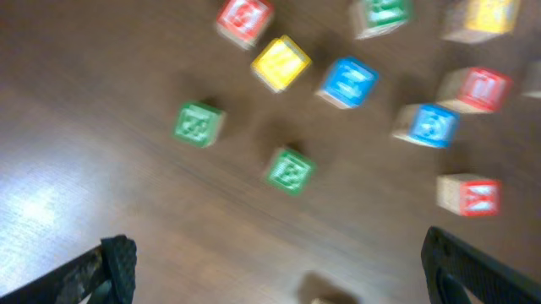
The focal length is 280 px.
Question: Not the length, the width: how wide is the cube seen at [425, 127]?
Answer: 3.4 centimetres

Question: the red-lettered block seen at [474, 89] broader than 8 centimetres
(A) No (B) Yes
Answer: (A) No

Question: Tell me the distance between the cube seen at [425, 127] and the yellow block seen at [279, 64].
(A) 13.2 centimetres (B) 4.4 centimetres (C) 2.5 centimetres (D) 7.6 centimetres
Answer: (A) 13.2 centimetres

